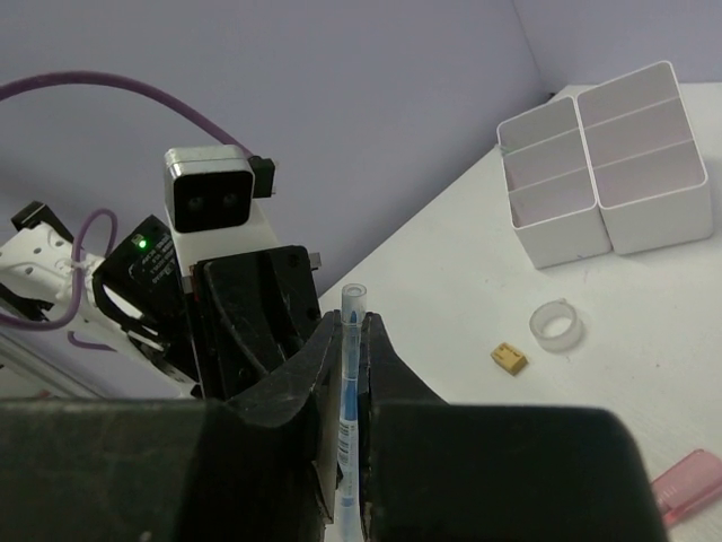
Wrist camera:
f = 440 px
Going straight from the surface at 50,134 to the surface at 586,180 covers six hundred eighty-eight millimetres.
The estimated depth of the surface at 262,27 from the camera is six hundred fifty-seven millimetres.
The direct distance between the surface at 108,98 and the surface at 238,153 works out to five hundred three millimetres.
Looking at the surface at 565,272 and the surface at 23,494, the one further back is the surface at 565,272.
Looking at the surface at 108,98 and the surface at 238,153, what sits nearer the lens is the surface at 238,153.
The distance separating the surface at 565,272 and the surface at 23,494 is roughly five hundred fifty millimetres.
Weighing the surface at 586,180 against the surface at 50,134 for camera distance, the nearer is the surface at 586,180.
